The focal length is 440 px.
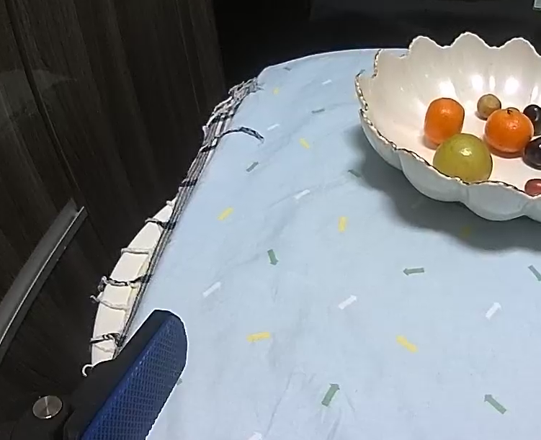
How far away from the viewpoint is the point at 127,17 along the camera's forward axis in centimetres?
53.8

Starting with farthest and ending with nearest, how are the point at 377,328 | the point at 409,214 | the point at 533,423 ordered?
1. the point at 409,214
2. the point at 377,328
3. the point at 533,423

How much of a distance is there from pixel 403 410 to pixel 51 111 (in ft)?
1.436

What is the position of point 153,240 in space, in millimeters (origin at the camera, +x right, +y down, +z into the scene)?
(-99, 17, 362)

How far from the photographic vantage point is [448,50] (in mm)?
431

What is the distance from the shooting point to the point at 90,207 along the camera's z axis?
0.525m

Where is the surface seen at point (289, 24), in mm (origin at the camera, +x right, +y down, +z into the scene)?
(22, -321, 687)

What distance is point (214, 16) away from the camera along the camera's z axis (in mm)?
706

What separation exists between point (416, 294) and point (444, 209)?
8.9 centimetres

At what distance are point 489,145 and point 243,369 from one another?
0.297 m

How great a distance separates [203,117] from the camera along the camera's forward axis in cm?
81.5

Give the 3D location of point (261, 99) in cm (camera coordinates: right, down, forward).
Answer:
(-1.3, -13.5, 49.1)

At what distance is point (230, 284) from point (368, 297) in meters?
0.096

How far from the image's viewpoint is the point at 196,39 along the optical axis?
2.389 ft

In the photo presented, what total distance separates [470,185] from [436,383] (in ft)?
0.419

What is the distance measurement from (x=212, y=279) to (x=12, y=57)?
0.972 feet

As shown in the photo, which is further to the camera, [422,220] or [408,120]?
[408,120]

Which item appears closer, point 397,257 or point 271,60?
point 397,257

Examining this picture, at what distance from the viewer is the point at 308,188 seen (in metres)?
0.377

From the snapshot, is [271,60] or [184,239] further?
[271,60]

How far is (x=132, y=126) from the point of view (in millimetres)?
599

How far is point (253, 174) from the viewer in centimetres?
39.8

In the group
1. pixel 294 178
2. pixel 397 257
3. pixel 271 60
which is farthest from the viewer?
pixel 271 60
